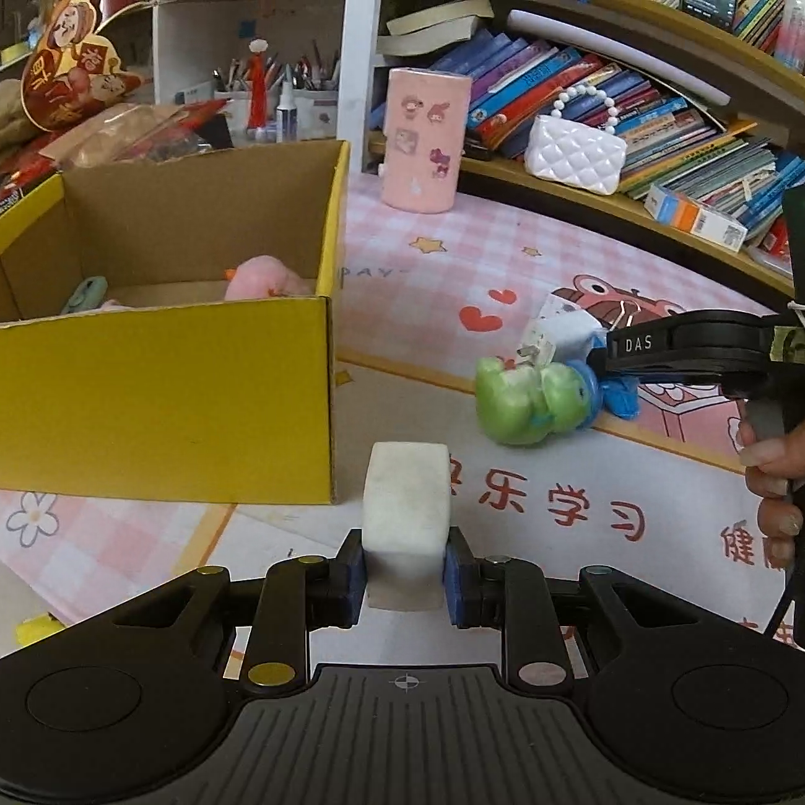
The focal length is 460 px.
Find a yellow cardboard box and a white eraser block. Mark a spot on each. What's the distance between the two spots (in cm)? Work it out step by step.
Yellow cardboard box: at (160, 397), depth ≈ 15.7 cm
White eraser block: at (406, 502), depth ≈ 13.9 cm
Gap in the image plane ≈ 9.9 cm
Depth gap = 15.7 - 13.9 = 1.8 cm
Distance = √(gap in the image plane² + depth gap²) = √(9.9² + 1.8²) = 10.1 cm
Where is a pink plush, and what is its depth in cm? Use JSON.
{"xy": [265, 279], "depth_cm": 26.8}
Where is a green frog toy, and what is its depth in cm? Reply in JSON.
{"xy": [532, 400], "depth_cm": 23.9}
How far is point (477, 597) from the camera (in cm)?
9.7
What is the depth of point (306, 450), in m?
0.191
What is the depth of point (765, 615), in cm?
20.0
